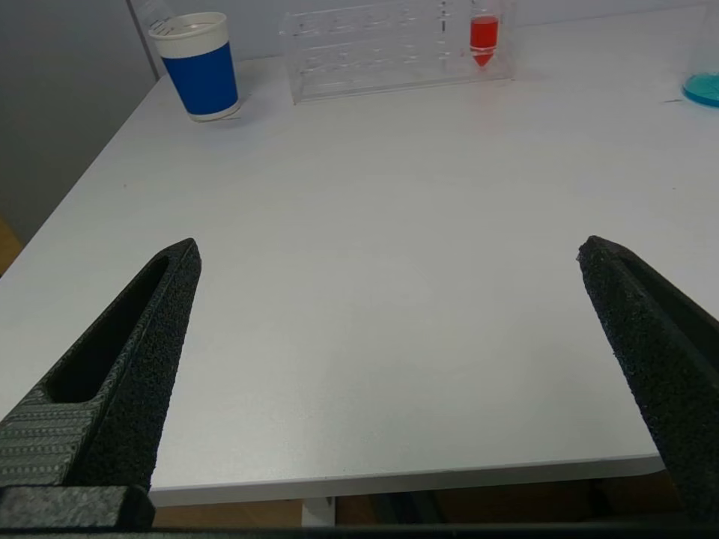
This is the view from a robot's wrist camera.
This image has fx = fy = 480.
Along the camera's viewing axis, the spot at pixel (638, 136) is 398mm out.
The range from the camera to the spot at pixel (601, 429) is 218mm.
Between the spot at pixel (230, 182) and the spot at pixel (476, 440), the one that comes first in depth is the spot at pixel (476, 440).
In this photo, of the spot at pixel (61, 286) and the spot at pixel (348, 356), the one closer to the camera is the spot at pixel (348, 356).
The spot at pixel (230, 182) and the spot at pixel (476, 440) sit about 305mm from each other.
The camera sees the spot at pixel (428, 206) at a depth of 361mm.
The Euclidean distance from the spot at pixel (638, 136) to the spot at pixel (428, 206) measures 195mm.
